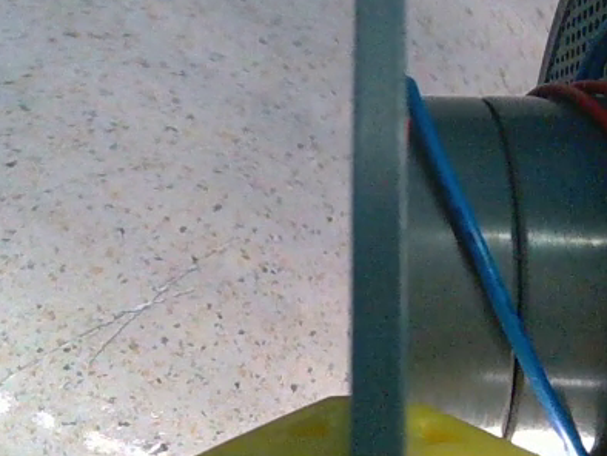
- Identify whichever of the surface at (447, 362) and the surface at (191, 441) lies farther from the camera.
- The surface at (191, 441)
- How far apart, point to point, are the surface at (279, 82) and the surface at (144, 439)?
- 18.3 centimetres
- How far back from the lens is the surface at (156, 239)?
- 28.9 centimetres
- In terms of distance to the camera, which is greater: the surface at (144, 439) or the surface at (601, 412)?
- The surface at (144, 439)
- What is the distance between the camera and the surface at (279, 82)?
- 28.9 centimetres
- How far is the surface at (156, 239) to the surface at (601, 412)?
- 21.5 centimetres
- Distance of the surface at (447, 362) relative to the surface at (148, 77)?
- 21.3 centimetres
